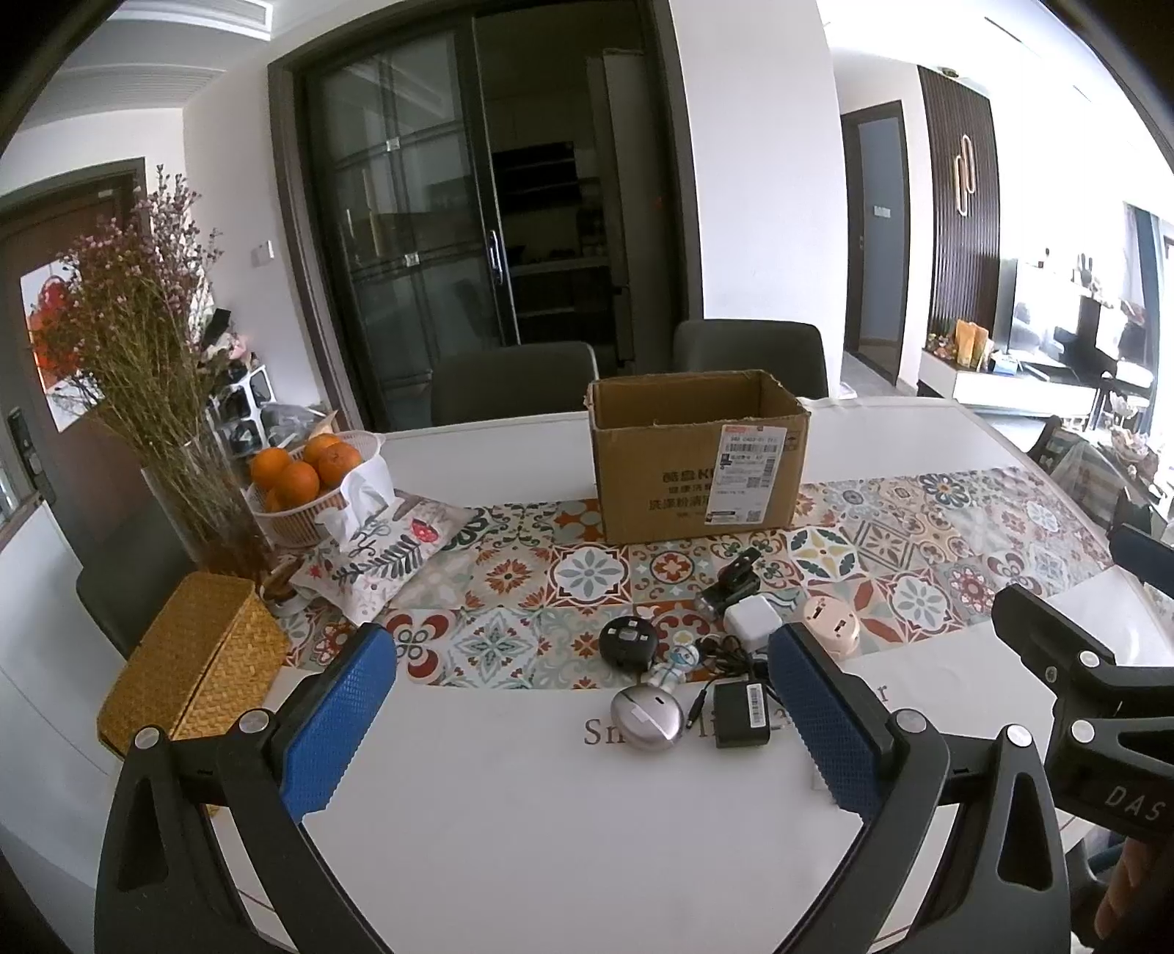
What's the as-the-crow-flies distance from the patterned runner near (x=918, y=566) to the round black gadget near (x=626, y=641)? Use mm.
Around 366 mm, point to point.
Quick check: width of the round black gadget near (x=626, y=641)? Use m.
Around 0.053 m across.
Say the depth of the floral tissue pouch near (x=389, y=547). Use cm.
I'd estimate 48.7 cm.
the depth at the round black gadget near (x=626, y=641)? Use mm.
386 mm or so.
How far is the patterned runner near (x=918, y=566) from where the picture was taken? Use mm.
That's 425 mm.
